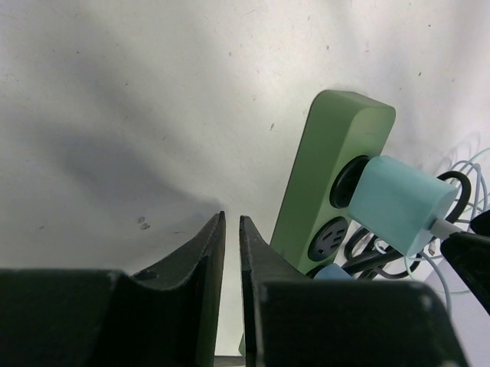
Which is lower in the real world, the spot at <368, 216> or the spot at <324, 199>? the spot at <324, 199>
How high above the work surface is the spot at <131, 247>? 0.000 metres
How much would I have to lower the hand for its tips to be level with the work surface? 0.022 metres
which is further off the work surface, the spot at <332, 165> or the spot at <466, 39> the spot at <332, 165>
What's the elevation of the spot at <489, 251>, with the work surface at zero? 0.105 metres
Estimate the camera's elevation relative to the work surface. 0.117 metres
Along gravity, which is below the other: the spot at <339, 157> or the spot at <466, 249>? the spot at <339, 157>
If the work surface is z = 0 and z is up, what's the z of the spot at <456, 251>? 0.096 metres
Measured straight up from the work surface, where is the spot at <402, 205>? 0.064 metres
